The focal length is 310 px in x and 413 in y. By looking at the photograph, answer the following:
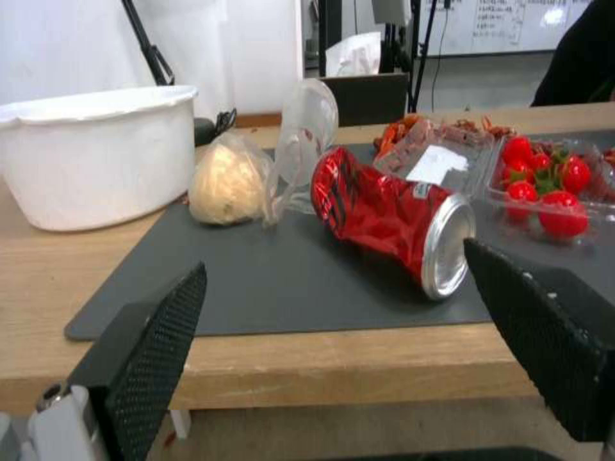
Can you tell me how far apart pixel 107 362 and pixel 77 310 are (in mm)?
219

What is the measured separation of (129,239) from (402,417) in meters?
1.013

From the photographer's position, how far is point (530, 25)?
236.9 centimetres

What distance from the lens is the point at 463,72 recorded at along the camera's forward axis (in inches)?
104.06

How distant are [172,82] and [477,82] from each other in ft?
9.214

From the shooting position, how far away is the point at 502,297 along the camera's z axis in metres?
0.093

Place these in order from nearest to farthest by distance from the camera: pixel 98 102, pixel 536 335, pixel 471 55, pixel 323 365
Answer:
pixel 536 335 → pixel 323 365 → pixel 98 102 → pixel 471 55

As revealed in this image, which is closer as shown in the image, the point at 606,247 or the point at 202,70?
the point at 606,247

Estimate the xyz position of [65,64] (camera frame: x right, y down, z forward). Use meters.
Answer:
(-0.566, -0.298, 0.723)

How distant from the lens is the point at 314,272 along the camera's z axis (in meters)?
0.259

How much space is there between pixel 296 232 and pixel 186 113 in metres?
0.183

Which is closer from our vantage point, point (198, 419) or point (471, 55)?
point (198, 419)

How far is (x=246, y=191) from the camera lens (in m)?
0.316

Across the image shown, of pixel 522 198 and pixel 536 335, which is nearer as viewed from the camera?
pixel 536 335

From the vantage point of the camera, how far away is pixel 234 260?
280 millimetres

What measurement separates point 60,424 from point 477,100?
3.228 metres

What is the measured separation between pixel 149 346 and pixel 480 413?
4.087 feet

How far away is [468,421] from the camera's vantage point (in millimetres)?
1039

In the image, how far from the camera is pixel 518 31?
2379 millimetres

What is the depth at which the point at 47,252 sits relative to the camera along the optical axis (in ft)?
1.044

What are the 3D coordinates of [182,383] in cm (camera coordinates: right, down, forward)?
(-7.8, 7.1, 19.5)

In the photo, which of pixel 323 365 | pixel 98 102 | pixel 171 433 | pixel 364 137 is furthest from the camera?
pixel 171 433

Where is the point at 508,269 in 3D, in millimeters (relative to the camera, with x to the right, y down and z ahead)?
(59, 8, 89)
